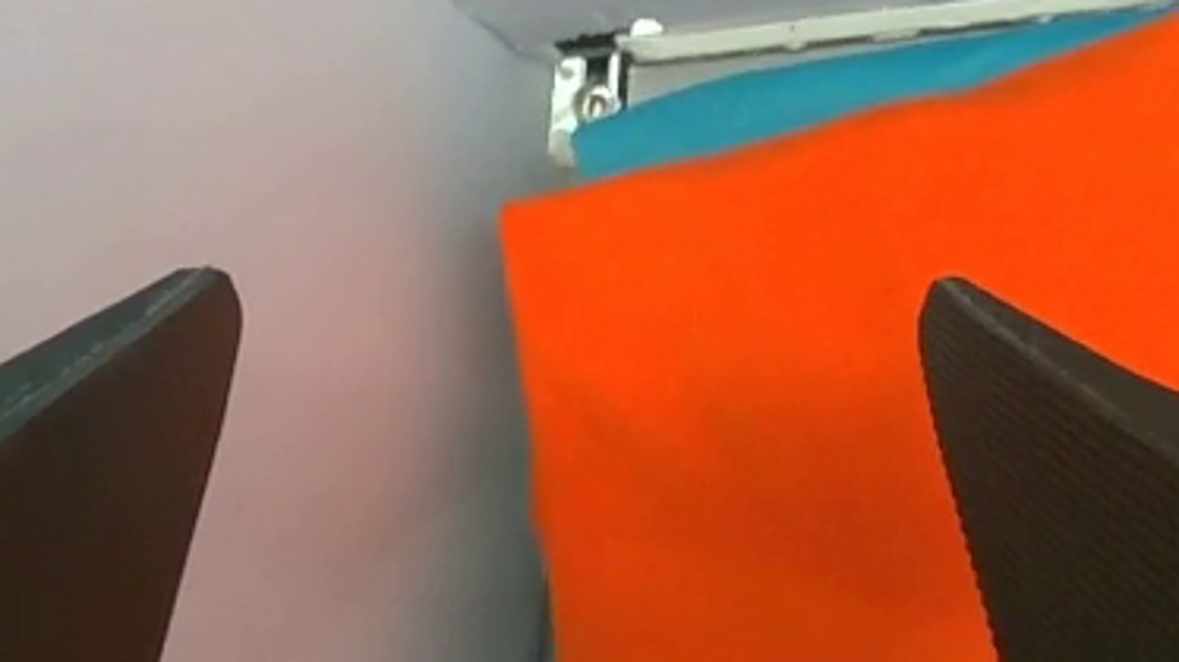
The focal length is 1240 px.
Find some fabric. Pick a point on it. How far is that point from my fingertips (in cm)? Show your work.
Where the fingertips would meet: at (569, 299), depth: about 14.9 cm
Fabric: at (764, 105), depth: about 30.3 cm
Ahead = object depth - fingertip depth = 30.3 - 14.9 = 15.4 cm
Right of the fingertips: about 4.6 cm
Down from the fingertips: about -2.9 cm
Total distance = sqrt(ahead^2 + right^2 + down^2) = sqrt(15.4^2 + 4.6^2 + (-2.9)^2) = 16.3 cm
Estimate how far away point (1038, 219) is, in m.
0.249
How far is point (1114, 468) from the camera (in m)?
0.095
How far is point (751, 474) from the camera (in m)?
0.260
